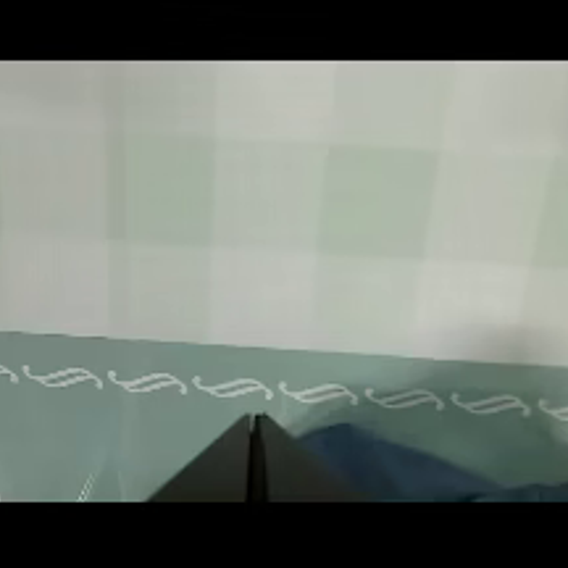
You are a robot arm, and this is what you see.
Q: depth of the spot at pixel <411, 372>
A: It's about 10.3 in away.
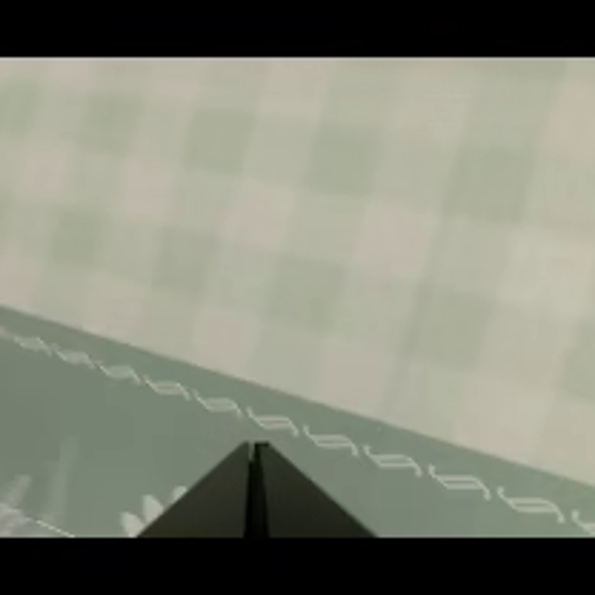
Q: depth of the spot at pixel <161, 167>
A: It's about 16.3 in away.
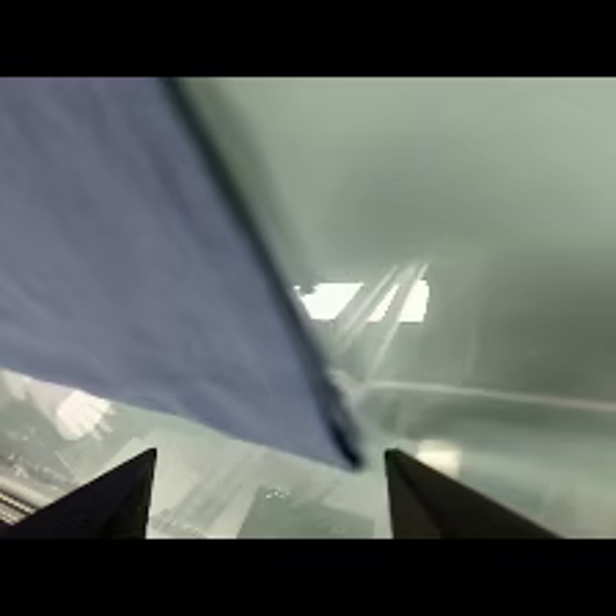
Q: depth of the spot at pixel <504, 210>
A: It's about 4.9 in away.
